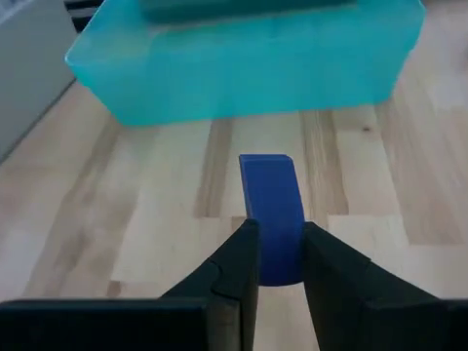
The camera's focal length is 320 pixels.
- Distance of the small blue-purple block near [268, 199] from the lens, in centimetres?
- 11.2 cm
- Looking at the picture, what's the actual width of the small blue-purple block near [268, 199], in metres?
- 0.017 m
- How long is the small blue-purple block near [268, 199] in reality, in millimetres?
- 49 mm
